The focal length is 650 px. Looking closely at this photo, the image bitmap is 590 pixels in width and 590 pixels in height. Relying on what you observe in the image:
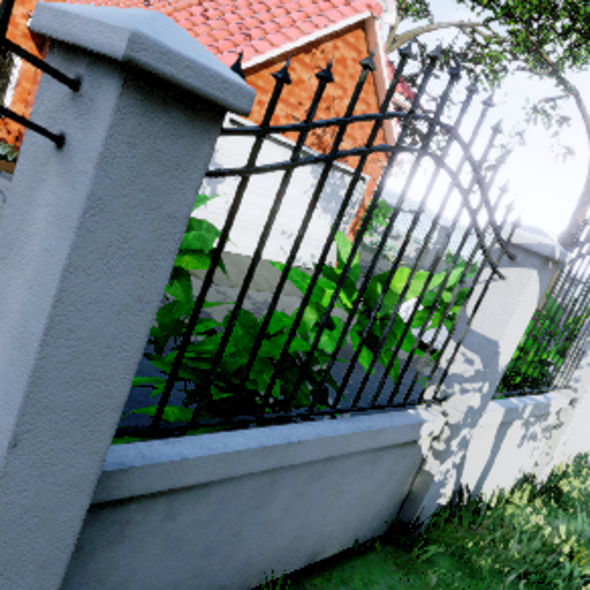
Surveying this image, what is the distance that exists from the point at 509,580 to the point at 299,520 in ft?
5.83

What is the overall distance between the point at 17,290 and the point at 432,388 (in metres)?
3.33

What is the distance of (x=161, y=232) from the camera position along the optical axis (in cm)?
179

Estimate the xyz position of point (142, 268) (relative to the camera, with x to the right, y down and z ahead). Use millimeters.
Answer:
(-425, -71, 1791)

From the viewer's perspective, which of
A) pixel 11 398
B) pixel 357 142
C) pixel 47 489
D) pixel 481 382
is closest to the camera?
pixel 11 398

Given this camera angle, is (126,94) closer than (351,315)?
Yes

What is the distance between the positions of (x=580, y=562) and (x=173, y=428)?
437cm

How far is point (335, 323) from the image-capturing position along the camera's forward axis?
468cm

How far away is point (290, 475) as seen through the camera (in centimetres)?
318

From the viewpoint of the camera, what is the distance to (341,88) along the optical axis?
14.0 meters

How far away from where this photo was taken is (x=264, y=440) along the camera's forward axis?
2.90 metres

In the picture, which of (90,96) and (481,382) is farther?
(481,382)

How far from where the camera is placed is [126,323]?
1826mm

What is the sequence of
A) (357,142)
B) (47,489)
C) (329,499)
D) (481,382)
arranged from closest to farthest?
(47,489), (329,499), (481,382), (357,142)

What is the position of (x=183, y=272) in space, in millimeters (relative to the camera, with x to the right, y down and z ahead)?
(-805, -153, 4624)

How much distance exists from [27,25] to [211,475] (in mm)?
14848

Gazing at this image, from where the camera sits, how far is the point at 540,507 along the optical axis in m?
6.79

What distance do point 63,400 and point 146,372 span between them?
4.82m

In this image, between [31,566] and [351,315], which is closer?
[31,566]

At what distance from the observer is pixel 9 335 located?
1.73 meters

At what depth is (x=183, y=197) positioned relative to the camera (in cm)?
180

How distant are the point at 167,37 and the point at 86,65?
218 millimetres

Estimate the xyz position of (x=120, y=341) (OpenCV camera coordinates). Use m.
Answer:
(-0.50, 0.14, 1.84)
